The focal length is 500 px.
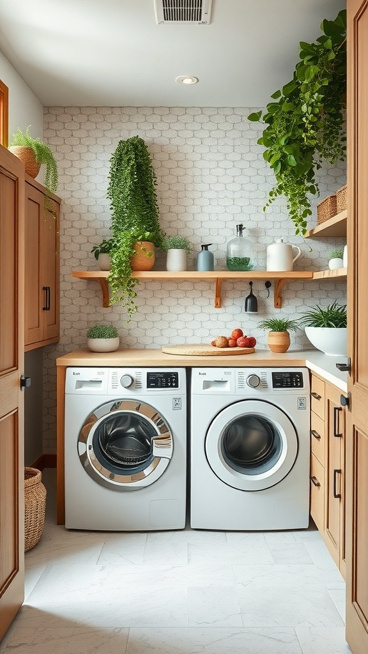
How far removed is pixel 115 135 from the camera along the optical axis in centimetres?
355

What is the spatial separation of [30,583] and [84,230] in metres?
2.25

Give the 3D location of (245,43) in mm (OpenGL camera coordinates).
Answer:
(328, 1508, -2682)

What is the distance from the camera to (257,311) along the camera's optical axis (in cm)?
353

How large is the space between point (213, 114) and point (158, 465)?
242 cm

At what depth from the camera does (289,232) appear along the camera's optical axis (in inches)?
140

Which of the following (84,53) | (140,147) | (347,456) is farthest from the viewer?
(140,147)

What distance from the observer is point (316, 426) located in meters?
2.71

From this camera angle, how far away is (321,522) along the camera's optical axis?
2547 millimetres

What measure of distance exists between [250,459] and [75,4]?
2524 millimetres

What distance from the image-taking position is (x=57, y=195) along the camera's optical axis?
140 inches

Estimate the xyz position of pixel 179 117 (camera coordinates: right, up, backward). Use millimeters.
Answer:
(-29, 1474, -3551)

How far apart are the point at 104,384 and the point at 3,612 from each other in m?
1.25

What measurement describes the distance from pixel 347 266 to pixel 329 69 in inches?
49.5

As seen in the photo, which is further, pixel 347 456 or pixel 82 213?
pixel 82 213

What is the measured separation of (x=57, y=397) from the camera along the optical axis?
2.88 m

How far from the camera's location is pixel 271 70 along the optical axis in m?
2.99

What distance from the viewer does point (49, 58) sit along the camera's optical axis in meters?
2.84

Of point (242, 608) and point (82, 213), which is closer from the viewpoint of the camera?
point (242, 608)

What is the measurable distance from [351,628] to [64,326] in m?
2.55

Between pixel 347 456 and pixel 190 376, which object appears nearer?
pixel 347 456

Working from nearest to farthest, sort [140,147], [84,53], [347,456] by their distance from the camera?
[347,456], [84,53], [140,147]

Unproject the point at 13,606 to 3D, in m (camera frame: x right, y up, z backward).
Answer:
(-0.67, -1.09, -1.97)
